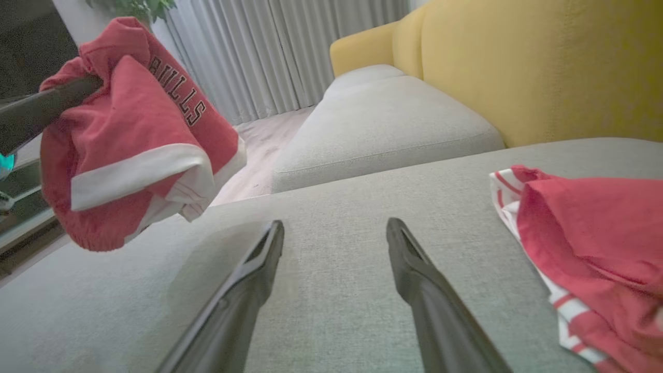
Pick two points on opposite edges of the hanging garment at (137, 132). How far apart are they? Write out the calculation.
Real size ≈ 14.8 cm
Opposite edges: (50, 205), (195, 84)
Size in the image = √((195 - 50)² + (205 - 84)²) = 189 px
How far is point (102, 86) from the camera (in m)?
0.19
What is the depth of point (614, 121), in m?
0.42
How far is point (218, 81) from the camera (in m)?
3.43
